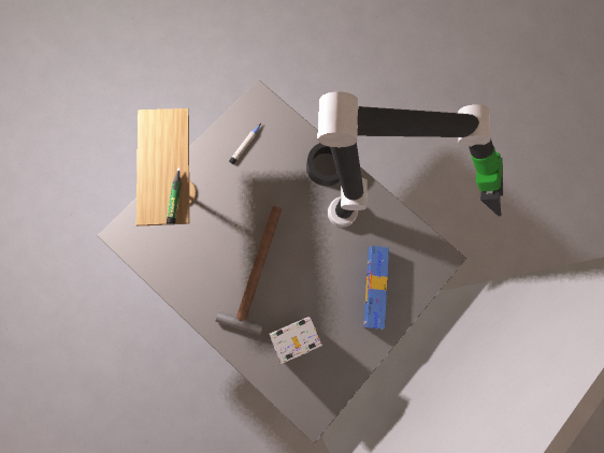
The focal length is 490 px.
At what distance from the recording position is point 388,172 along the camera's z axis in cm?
209.9

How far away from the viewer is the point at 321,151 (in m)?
1.259

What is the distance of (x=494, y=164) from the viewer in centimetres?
96.8

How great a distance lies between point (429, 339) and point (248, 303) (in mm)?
519

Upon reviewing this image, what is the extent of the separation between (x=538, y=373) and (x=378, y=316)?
0.451 meters

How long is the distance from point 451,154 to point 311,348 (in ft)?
4.640

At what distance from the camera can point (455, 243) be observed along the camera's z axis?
2.055 meters

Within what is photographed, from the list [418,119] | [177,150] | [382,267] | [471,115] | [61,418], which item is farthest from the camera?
[61,418]

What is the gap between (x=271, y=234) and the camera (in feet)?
3.933

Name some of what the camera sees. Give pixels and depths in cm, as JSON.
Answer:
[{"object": "marker", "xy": [174, 199], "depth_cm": 98.2}, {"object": "box", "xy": [376, 288], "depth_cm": 117.2}, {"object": "hammer", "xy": [253, 281], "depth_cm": 117.1}]

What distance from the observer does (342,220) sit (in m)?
1.205

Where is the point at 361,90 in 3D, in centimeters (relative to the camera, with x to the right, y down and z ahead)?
(26.5, -60.5, 216.8)

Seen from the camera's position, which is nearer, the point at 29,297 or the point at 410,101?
the point at 29,297

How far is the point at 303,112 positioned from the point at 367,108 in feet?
4.798

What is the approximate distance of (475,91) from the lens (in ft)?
7.224

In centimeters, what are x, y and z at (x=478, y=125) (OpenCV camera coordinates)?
(31.9, -18.3, 88.6)

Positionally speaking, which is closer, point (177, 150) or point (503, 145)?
point (177, 150)

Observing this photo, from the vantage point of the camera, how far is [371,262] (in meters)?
1.183
